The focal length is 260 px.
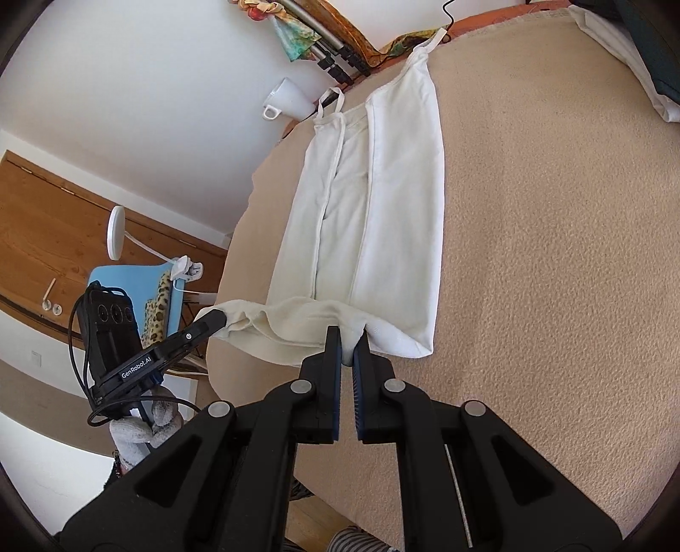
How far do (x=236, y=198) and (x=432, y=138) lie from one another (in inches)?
44.14

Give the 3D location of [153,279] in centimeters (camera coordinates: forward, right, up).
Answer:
(84.7, -74.9, -5.0)

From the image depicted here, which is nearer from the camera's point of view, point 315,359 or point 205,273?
point 315,359

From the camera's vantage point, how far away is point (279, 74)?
463mm

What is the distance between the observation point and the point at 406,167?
223 mm

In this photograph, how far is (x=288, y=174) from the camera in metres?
0.43

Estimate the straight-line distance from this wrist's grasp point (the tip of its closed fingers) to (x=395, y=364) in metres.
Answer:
0.07

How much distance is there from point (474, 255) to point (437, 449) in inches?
5.40

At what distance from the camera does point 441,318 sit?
0.527 feet

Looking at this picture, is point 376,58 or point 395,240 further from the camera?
point 376,58

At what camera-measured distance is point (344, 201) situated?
27.4 cm

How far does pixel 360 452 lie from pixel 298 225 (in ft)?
0.86

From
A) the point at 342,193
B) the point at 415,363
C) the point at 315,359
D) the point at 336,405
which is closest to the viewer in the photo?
the point at 336,405

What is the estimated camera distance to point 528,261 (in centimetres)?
12.9

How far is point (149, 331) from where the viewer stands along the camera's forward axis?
61.1 cm

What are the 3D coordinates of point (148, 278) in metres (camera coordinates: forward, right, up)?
(0.839, -0.770, -0.045)

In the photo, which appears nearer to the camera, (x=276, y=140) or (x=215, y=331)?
(x=215, y=331)

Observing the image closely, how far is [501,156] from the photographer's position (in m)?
0.16

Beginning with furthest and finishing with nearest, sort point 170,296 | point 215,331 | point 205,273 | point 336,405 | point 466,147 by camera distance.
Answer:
1. point 205,273
2. point 170,296
3. point 215,331
4. point 466,147
5. point 336,405

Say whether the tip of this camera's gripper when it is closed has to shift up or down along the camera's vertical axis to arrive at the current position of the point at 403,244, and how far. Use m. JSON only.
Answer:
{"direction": "up", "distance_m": 0.054}

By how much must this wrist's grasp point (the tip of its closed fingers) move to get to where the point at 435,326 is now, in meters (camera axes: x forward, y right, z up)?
(0.032, 0.061, -0.003)

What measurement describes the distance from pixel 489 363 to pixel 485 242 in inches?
3.07

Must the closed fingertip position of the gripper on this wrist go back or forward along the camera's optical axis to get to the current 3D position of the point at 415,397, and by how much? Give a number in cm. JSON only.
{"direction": "back", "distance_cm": 6.1}

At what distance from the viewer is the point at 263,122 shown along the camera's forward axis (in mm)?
629

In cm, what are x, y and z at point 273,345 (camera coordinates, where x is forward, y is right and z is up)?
(15.5, -4.2, -4.9)

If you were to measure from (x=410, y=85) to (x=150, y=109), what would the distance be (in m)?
0.82

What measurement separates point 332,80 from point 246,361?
0.57 metres
